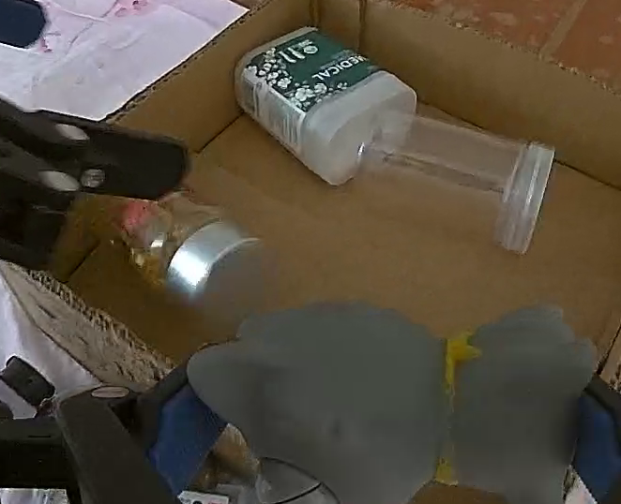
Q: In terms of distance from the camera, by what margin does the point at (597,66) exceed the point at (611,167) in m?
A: From the viewpoint, the point at (597,66) is farther than the point at (611,167) by approximately 0.094 metres.
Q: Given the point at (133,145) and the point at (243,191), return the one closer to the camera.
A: Of the point at (133,145) and the point at (243,191), the lower depth value goes to the point at (133,145).
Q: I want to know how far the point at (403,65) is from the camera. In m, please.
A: Measured from the camera, the point at (403,65) is 0.395 metres away.
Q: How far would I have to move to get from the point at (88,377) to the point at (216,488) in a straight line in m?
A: The distance from the point at (88,377) to the point at (216,488) is 0.089 metres.
